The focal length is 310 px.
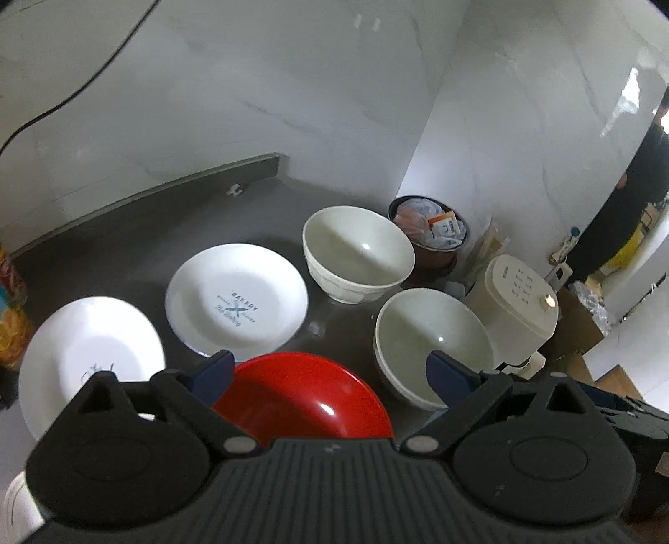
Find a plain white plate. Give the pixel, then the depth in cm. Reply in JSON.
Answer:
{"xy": [87, 351], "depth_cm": 28.3}

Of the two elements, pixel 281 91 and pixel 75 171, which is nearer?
pixel 75 171

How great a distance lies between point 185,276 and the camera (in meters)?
0.36

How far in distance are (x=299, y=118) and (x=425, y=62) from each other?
410 millimetres

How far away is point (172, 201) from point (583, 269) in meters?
1.55

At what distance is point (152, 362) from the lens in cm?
28.8

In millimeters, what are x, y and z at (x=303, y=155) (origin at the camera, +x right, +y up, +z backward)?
(-58, 267, -629)

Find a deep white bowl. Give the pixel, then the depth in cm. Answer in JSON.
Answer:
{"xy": [430, 339], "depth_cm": 39.3}

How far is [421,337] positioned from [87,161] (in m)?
0.53

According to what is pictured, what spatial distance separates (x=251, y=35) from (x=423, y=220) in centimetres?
62.4

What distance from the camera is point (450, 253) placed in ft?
2.49

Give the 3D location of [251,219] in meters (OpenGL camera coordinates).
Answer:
(-0.131, 0.099, -0.497)

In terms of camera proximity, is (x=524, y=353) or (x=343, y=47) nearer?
(x=343, y=47)

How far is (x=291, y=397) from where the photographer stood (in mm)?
296

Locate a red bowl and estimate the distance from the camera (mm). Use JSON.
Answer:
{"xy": [309, 397], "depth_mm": 297}

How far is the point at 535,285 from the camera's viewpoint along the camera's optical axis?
57.0 centimetres

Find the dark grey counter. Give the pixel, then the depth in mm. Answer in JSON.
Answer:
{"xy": [125, 234], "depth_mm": 418}

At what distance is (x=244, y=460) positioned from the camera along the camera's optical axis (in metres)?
0.05

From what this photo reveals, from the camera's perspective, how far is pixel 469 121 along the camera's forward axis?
0.76 meters

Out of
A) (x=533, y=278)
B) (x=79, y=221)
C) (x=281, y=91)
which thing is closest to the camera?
(x=79, y=221)

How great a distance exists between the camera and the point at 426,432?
65 mm
